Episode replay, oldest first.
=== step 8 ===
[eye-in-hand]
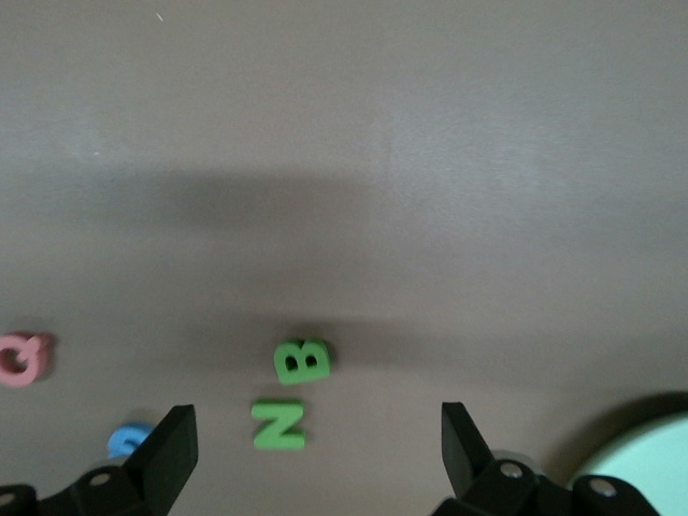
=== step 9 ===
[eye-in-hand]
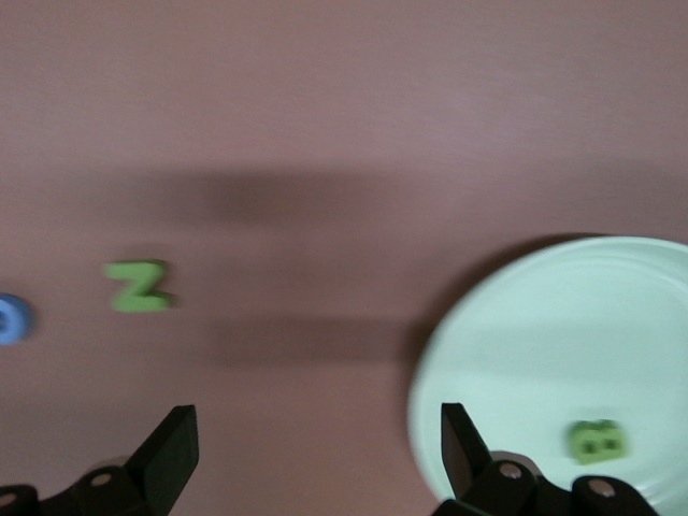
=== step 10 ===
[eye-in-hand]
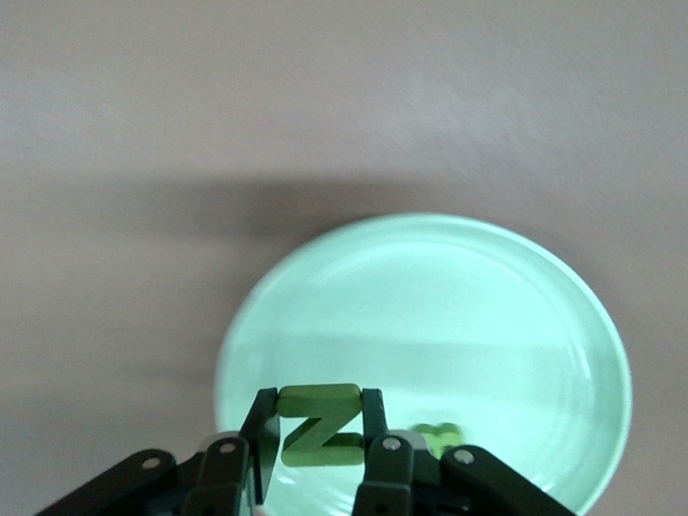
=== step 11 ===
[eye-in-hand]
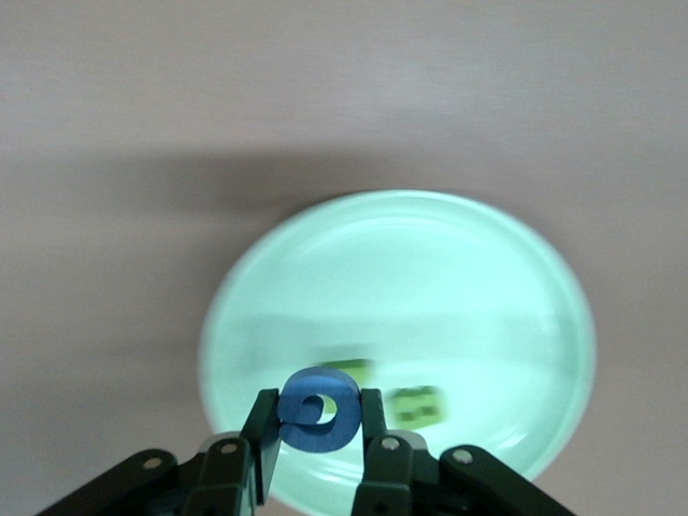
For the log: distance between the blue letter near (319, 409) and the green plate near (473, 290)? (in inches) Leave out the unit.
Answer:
4.5
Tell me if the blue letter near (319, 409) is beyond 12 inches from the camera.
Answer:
no
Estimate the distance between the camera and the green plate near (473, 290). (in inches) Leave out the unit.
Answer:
8.8
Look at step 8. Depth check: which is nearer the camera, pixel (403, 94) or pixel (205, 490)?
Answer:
pixel (403, 94)
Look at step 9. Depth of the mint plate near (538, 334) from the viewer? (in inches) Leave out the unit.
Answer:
9.3
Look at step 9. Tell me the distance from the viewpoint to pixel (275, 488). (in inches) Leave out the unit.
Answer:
10.9
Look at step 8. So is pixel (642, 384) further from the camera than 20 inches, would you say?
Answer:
no
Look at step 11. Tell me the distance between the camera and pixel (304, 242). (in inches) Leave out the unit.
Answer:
8.2
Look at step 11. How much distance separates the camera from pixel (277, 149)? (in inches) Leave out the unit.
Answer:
8.1
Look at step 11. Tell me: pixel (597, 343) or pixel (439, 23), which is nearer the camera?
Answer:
pixel (439, 23)
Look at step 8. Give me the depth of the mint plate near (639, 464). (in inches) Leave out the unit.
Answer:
10.0
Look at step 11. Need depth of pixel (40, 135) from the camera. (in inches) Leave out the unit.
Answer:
8.0
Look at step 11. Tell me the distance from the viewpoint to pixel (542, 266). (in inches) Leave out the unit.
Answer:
8.1
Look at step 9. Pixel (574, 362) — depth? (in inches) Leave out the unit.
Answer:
9.4
